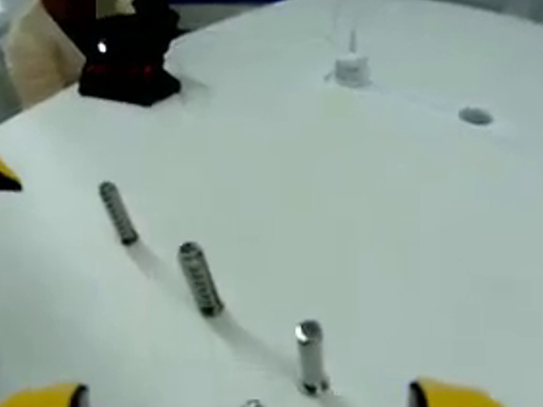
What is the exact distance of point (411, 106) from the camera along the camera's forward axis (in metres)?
0.440

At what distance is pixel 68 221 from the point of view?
1.181 feet

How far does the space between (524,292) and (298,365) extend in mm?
157

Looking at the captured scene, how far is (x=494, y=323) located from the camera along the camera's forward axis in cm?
21.5

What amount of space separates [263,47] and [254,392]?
617 millimetres

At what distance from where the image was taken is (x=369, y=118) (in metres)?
0.430

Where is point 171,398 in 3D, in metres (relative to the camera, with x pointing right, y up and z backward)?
(-0.057, -0.113, -0.209)

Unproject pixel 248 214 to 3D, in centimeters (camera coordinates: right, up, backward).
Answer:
(-1.9, -0.9, -33.1)

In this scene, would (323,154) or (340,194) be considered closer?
(340,194)

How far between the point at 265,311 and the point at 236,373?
0.153ft

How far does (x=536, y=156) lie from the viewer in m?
0.337

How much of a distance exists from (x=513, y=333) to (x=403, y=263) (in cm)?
9.1

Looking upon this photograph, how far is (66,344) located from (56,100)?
0.581 m

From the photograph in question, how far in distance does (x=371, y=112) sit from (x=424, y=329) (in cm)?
28.2

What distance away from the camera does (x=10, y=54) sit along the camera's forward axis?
797 mm

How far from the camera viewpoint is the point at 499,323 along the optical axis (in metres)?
0.214

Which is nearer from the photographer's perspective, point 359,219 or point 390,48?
point 359,219

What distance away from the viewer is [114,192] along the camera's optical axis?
0.293m

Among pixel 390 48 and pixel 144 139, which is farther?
pixel 390 48

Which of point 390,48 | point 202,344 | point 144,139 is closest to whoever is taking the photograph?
point 202,344

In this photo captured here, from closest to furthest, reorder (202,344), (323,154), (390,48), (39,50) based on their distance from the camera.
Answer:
(202,344), (323,154), (390,48), (39,50)

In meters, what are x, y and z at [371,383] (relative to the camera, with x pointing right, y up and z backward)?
(0.056, -0.099, -0.202)

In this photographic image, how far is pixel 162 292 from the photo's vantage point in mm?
275
